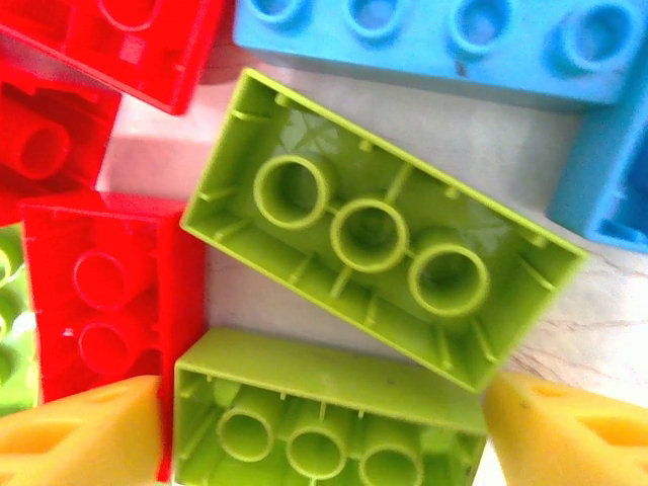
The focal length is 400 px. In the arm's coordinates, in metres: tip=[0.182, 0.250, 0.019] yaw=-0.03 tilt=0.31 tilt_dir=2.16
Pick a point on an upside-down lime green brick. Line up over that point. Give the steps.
Upside-down lime green brick: pixel (325, 404)
Going straight down, the gripper lands at: (325, 394)
Error right in the picture ≈ 0.002 m
Error up in the picture ≈ 0.004 m
Picture right, in the arm's axes = (cos(yaw), sin(yaw)) = (cos(-0.03), sin(-0.03)) = (1.000, -0.030)
Picture up, in the arm's axes = (-sin(yaw), cos(yaw)) = (0.030, 1.000)
Move = error right · picture right + error up · picture up = 0.002 · (1.000, -0.030) + 0.004 · (0.030, 1.000) = (0.002, 0.004) m
Goal = tip + move = (0.182, 0.250) + (0.002, 0.004) = (0.184, 0.254) m
Distance to move = √(0.002² + 0.004²) = 0.004 m
Already lined up (within 0.02 m)? 0.004 < 0.02, so yes
